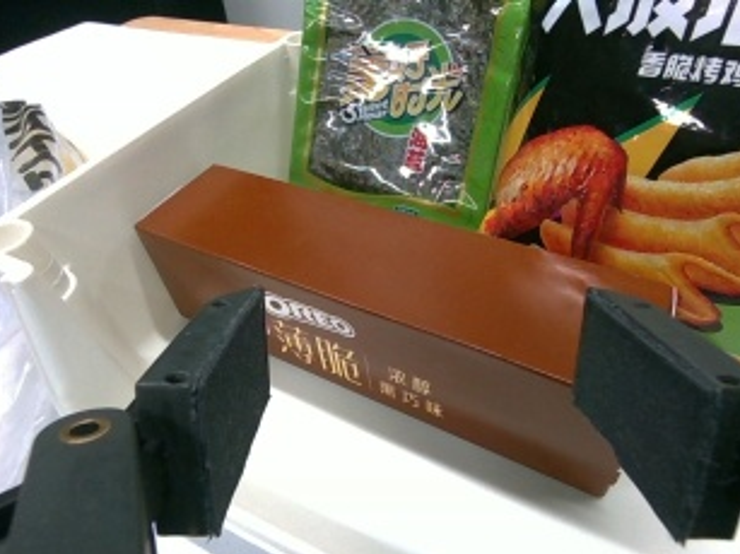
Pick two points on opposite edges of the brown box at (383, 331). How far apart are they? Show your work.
True span ≈ 6.6 cm
Opposite edges: (366, 393), (415, 217)
Span in pixels = √((415 - 366)² + (393 - 217)²) = 183 px
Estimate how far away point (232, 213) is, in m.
0.201
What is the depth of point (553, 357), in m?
0.142
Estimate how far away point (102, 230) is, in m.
0.195
